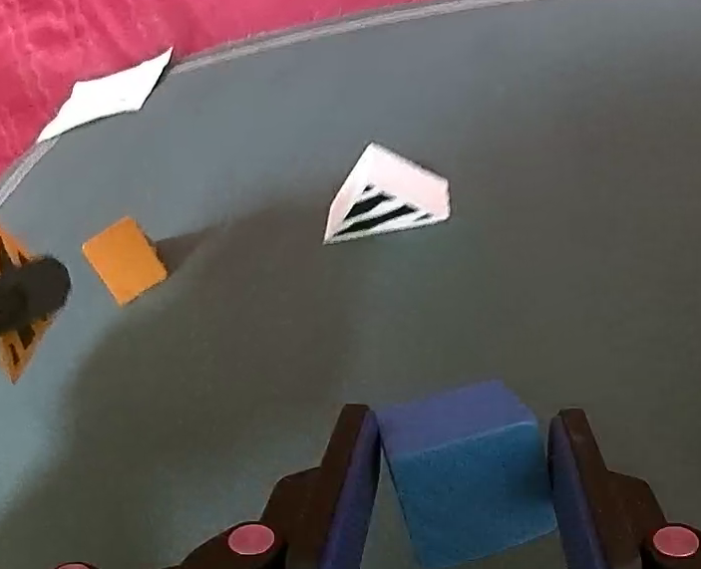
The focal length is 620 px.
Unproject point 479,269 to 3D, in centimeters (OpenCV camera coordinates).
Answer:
(5.1, -0.6, 24.2)

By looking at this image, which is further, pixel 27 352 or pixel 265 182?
pixel 265 182

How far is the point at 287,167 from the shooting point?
35.4 centimetres

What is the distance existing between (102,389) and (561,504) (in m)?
0.224

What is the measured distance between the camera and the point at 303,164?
35.1 cm

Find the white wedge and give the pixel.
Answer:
(389, 197)

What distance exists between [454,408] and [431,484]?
1.7 cm

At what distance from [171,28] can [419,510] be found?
0.616 meters

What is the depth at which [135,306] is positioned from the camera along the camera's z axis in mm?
303

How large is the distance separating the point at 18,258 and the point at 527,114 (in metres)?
0.262

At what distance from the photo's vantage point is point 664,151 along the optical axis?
0.849ft

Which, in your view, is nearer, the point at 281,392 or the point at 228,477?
the point at 228,477

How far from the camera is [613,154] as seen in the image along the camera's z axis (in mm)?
269

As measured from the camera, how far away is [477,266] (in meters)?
0.245

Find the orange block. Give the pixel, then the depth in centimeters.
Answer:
[125,259], 29.5 centimeters

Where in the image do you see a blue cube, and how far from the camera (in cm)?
(469,476), 11.1 cm

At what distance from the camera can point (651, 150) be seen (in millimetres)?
264

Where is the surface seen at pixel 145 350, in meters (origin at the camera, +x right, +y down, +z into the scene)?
(-0.096, 0.030, 0.274)

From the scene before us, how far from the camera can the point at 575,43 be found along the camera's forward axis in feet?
1.216

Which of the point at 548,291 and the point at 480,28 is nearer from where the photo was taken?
the point at 548,291
